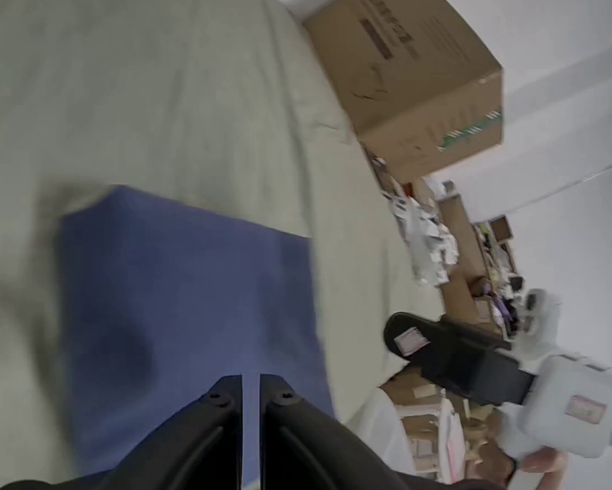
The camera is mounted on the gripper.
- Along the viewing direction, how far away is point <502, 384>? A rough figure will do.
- 190mm
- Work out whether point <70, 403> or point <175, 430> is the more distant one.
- Point <70, 403>
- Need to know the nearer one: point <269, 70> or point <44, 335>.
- Point <44, 335>
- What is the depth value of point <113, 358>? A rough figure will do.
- 144mm
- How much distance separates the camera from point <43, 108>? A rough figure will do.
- 148mm
